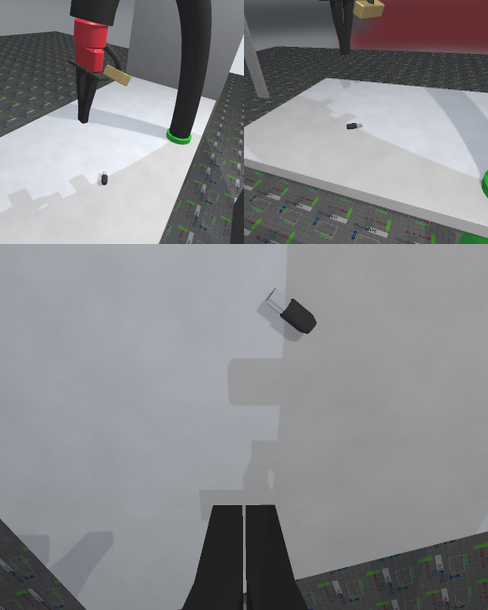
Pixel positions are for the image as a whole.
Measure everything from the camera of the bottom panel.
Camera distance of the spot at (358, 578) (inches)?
51.7 in
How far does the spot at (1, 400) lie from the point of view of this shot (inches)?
11.1 in
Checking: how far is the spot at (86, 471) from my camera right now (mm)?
315 mm
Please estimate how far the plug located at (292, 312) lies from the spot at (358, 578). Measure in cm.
137.5 cm
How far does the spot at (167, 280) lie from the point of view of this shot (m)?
0.238 m
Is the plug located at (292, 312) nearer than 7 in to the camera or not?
no
